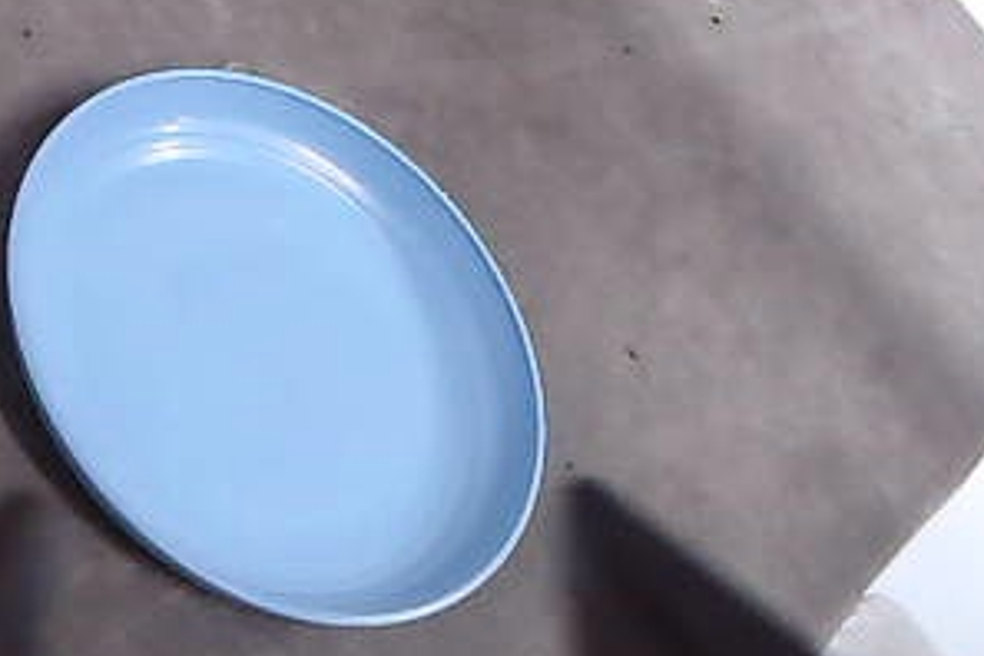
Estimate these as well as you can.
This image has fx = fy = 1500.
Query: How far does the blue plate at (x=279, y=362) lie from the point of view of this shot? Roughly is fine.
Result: 50 cm from the camera.
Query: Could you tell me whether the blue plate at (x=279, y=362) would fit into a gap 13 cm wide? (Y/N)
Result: N
